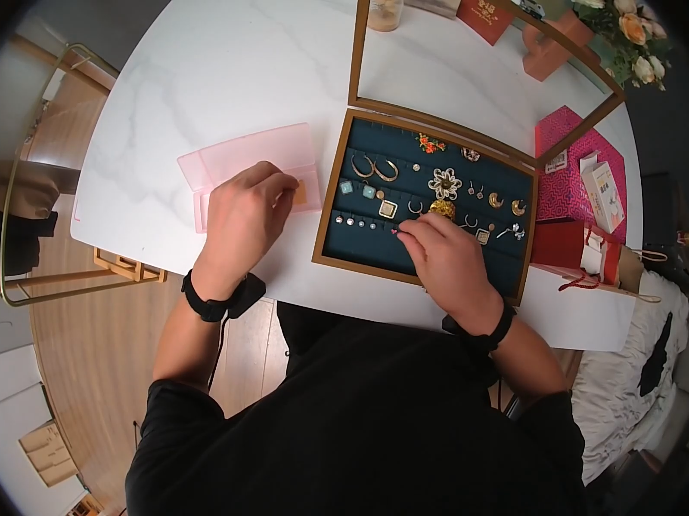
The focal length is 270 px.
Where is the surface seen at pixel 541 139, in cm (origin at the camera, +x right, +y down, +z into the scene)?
(38.2, -23.3, 36.6)

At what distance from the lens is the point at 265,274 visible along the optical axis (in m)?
0.40

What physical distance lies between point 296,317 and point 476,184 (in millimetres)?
403

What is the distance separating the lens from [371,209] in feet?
1.25

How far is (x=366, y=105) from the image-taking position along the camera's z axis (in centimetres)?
35.3

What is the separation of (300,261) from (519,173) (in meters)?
0.41

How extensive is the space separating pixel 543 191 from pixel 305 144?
406 millimetres

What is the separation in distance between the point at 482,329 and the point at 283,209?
28.1 centimetres

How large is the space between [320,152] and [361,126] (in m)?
0.08

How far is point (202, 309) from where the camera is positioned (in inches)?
10.52

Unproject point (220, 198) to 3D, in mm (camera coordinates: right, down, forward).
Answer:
(-130, -63, 250)

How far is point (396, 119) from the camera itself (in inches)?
14.61

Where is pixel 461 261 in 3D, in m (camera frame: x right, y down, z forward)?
(0.125, 0.003, 0.264)

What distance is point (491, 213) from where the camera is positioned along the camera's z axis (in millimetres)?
378

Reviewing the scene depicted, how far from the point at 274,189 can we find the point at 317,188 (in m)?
0.14

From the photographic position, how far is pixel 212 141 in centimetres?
38.9

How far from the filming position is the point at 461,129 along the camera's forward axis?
36.7 cm

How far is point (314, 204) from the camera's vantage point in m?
0.40
